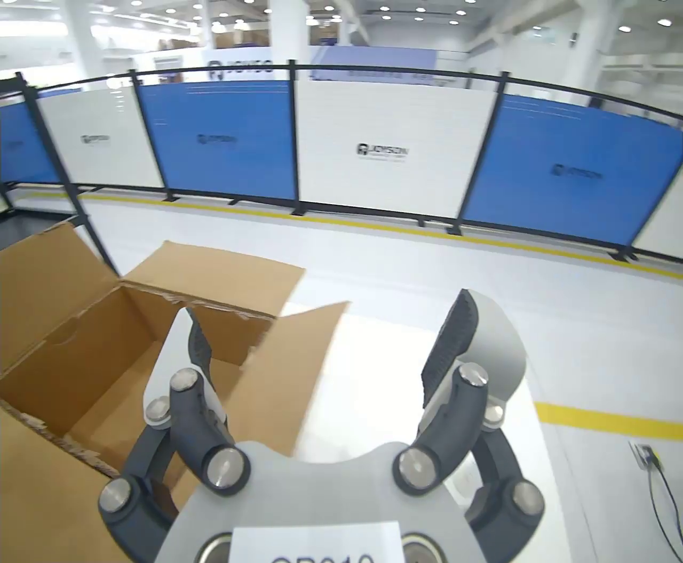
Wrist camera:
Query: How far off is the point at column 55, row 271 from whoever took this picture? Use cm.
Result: 35.5cm
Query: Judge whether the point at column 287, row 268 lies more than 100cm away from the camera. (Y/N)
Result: N
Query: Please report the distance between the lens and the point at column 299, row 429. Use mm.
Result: 204mm
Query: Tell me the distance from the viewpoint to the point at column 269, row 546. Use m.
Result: 0.046m
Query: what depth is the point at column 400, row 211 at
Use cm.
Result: 241.8cm
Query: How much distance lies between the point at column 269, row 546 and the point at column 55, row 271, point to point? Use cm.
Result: 50.7cm
